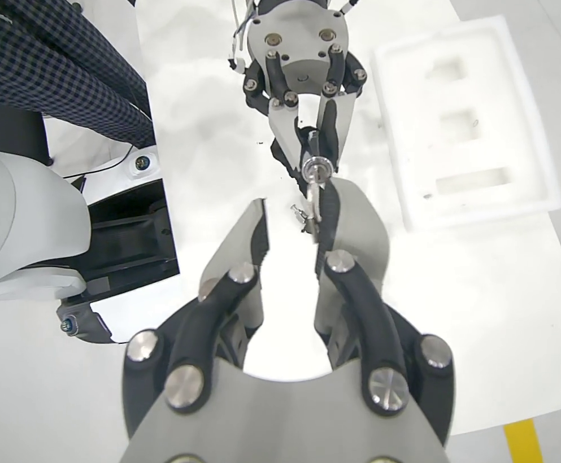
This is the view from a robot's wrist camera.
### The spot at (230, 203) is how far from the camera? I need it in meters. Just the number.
0.494

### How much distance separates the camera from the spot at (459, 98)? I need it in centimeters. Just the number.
35.6

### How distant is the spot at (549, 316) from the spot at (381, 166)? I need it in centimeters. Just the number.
32.8

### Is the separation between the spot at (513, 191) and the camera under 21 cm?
No

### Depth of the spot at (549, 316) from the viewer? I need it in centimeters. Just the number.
35.1

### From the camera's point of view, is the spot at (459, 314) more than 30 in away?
No

